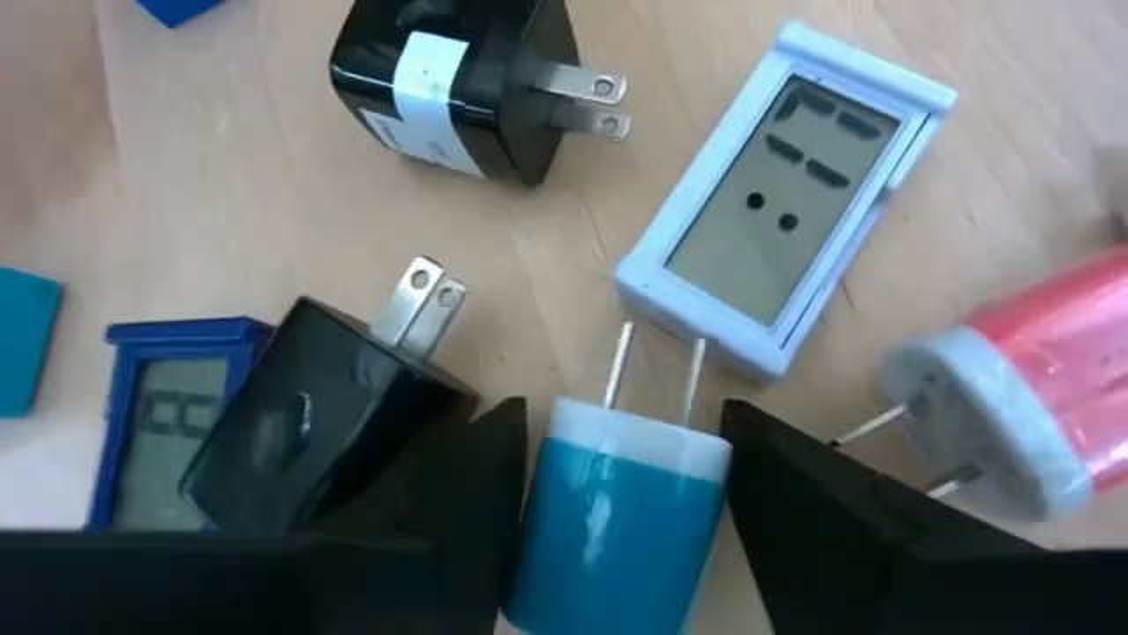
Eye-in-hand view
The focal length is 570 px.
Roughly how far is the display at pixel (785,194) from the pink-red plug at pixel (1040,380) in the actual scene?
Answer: Just about 0.049 m.
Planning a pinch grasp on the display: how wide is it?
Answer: Best guess: 0.022 m.
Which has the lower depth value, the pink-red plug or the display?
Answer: I'd say the pink-red plug.
